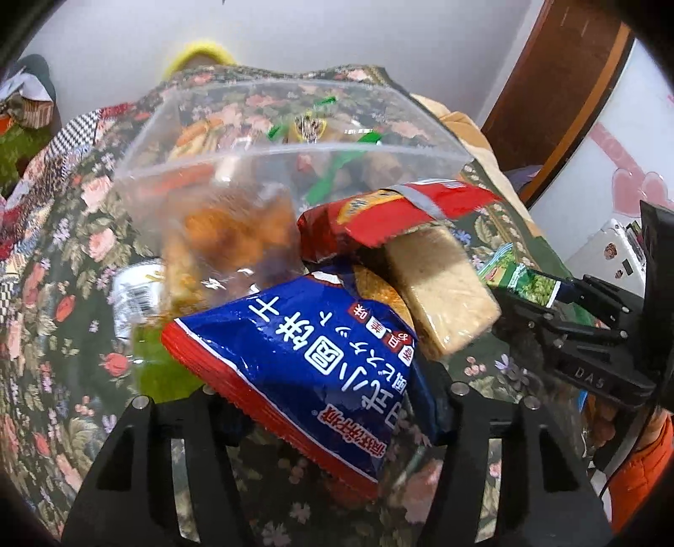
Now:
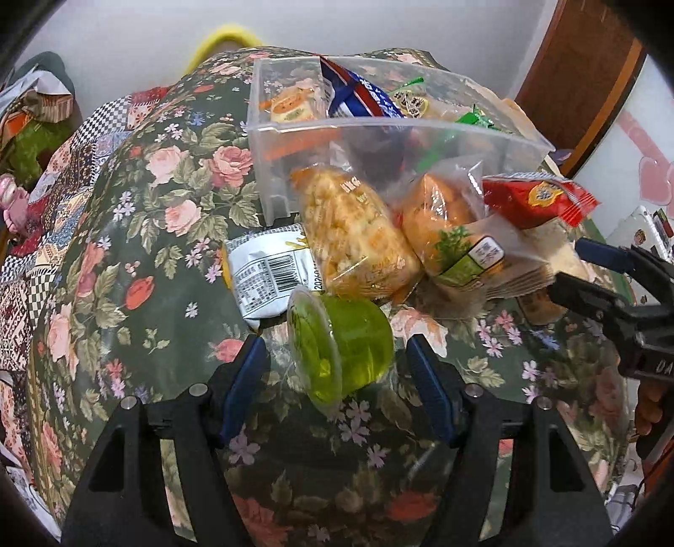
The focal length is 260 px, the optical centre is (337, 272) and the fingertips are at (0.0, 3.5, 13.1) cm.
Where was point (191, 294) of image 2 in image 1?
[96, 313]
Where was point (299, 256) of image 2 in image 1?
[154, 287]
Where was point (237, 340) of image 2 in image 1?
[119, 354]
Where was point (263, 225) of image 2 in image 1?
[153, 255]
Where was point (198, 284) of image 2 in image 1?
[101, 305]
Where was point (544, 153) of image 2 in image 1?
[459, 164]
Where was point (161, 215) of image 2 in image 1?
[87, 241]
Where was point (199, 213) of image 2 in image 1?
[114, 241]
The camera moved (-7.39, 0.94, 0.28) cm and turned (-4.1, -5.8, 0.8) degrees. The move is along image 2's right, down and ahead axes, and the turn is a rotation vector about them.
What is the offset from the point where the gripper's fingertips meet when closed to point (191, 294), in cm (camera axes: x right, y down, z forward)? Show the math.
In image 1: (96, 313)
Lens distortion: too large to triangulate
Depth by eye ~ 14.4 cm
Right of the camera ~ -9.2 cm
Down from the camera ~ 1.4 cm
From the fingertips = (right, down, depth) - fingertips = (-9.2, 1.4, 14.4) - (0.0, 3.5, 13.1) = (-9.2, -2.1, 1.3) cm
Between the fingers? no
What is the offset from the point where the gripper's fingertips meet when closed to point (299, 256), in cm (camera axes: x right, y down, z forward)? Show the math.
In image 1: (154, 287)
Lens distortion: too large to triangulate
Depth by eye ~ 12.9 cm
Right of the camera = (x - centre x) * depth / focal length = (299 - 337) * 12.9 / 260 = -1.9 cm
Down from the camera = (y - centre y) * depth / focal length = (256 - 272) * 12.9 / 260 = -0.8 cm
From the fingertips = (right, down, depth) - fingertips = (-1.9, -0.8, 12.9) - (0.0, 3.5, 13.1) = (-1.9, -4.3, -0.2) cm
Between the fingers? no
